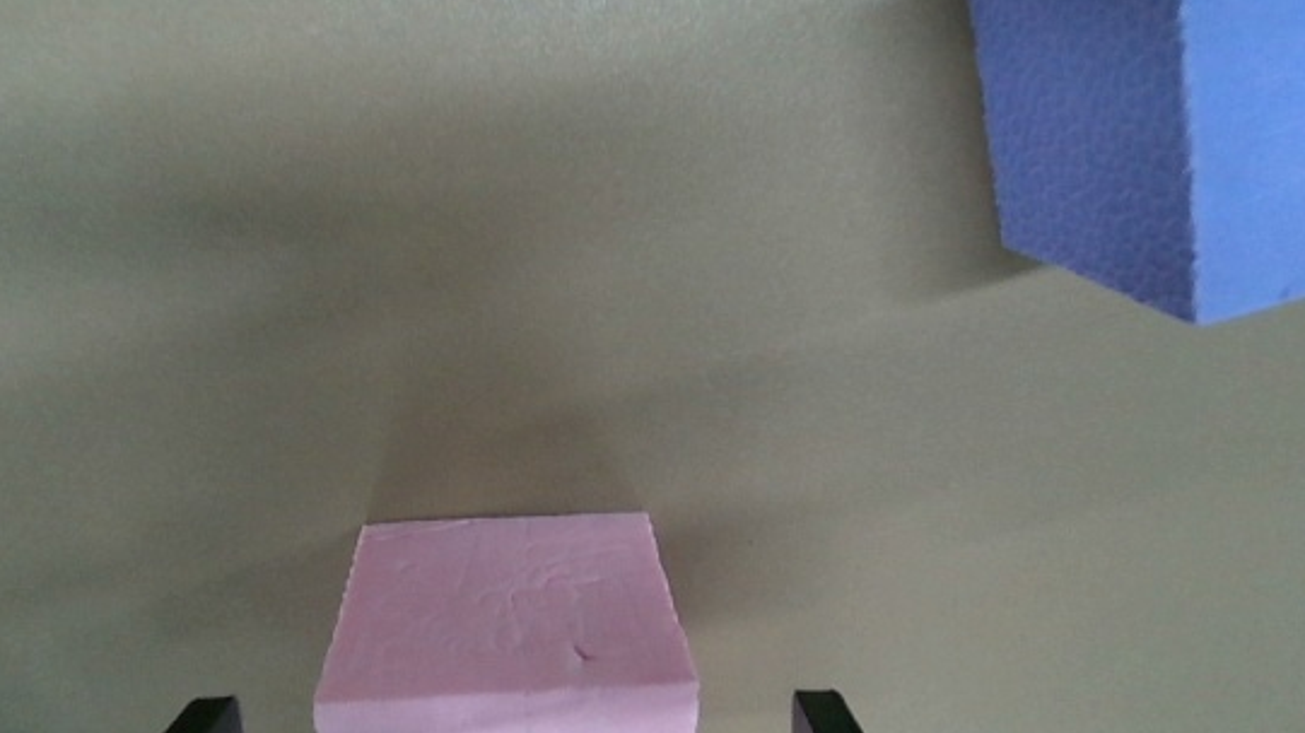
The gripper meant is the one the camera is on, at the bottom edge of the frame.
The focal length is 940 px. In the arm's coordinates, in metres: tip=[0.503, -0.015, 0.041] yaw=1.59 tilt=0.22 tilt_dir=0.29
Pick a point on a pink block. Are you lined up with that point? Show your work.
Pink block: pixel (507, 693)
Where the gripper would land: (518, 709)
Offset right in the picture ~ -0.001 m
Offset up in the picture ~ 0.015 m
Picture right, in the arm's axes = (cos(yaw), sin(yaw)) = (cos(1.59), sin(1.59)) = (-0.019, 1.000)
Picture up, in the arm's axes = (-sin(yaw), cos(yaw)) = (-1.000, -0.019)
Move = offset right * picture right + offset up * picture up = -0.001 * (-0.019, 1.000) + 0.015 * (-1.000, -0.019) = (-0.015, -0.001) m
Goal = tip + move = (0.503, -0.015) + (-0.015, -0.001) = (0.488, -0.016) m
Distance to move = sqrt((-0.015)**2 + (-0.001)**2) = 0.015 m
Lined up (within 0.02 m)? 0.015 < 0.02, so yes
